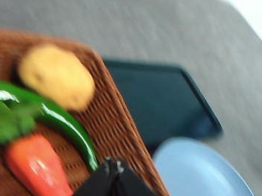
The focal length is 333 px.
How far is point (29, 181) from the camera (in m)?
0.29
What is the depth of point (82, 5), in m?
0.60
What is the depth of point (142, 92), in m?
0.53
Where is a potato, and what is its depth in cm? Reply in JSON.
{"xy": [57, 76], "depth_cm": 34.6}
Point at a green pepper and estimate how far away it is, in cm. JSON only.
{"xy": [53, 115], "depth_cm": 34.9}
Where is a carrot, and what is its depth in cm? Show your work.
Location: (38, 170)
Edges: (23, 183), (59, 158)
Apparent span = sqrt((59 - 23)^2 + (183 - 158)^2) = 44 px
Real span: about 3.8 cm
Distance from the camera = focal length * real span / apparent span = 333 * 3.8 / 44 = 28.8 cm
